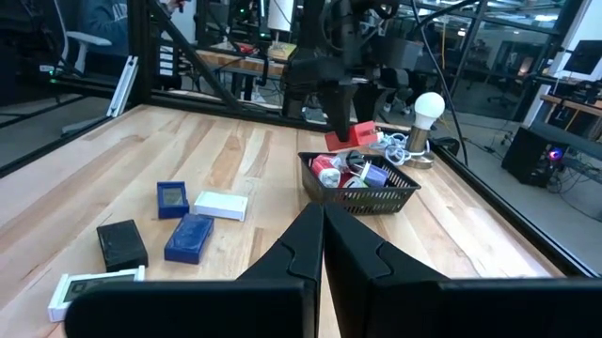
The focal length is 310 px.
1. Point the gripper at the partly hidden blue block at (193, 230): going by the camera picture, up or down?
down
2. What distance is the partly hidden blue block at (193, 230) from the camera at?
13 inches
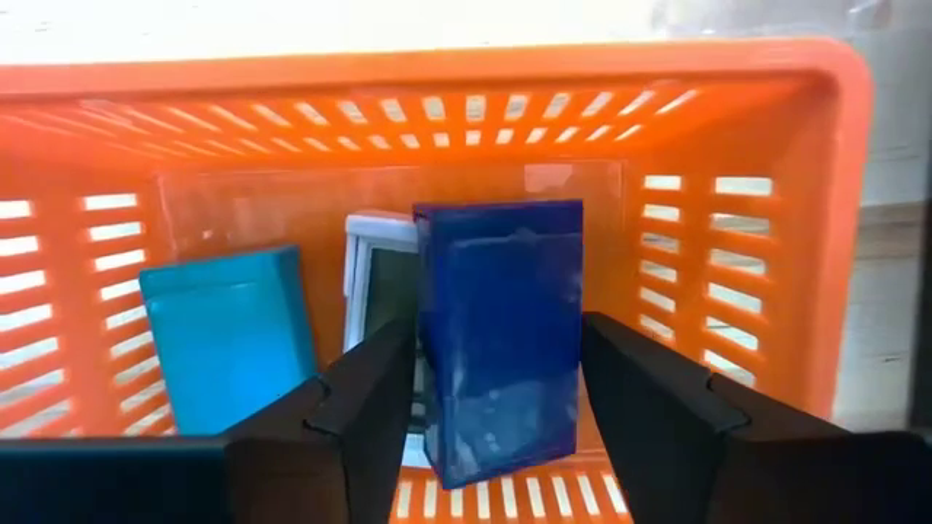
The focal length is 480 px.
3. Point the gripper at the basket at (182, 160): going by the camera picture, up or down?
up
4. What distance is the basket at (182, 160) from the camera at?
5 inches
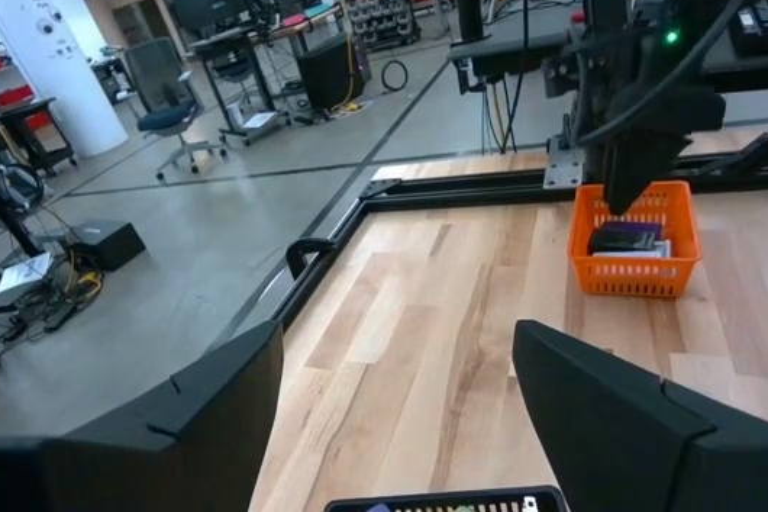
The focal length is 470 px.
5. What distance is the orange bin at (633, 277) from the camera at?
18 inches
